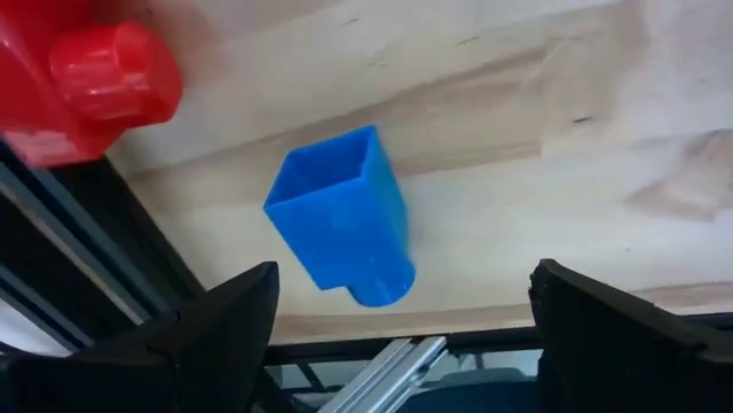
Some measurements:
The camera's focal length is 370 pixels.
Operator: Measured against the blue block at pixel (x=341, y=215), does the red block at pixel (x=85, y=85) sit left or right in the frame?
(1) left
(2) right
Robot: 1
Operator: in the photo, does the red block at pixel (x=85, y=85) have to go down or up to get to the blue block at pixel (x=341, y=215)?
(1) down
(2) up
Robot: 1
